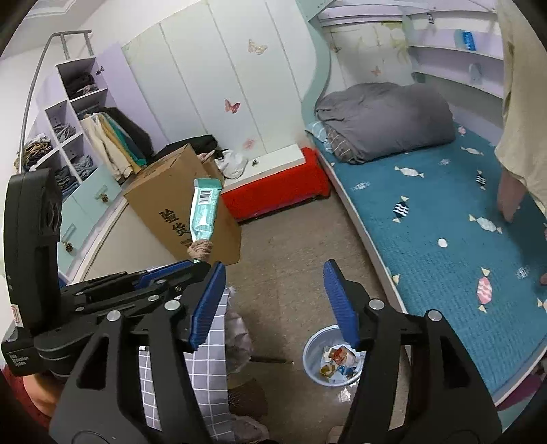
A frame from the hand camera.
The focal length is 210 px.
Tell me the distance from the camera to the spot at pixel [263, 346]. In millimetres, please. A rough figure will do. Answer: 948 mm
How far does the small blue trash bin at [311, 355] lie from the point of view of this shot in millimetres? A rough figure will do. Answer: 689 mm
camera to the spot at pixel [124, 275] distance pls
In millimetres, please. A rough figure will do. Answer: 142 mm
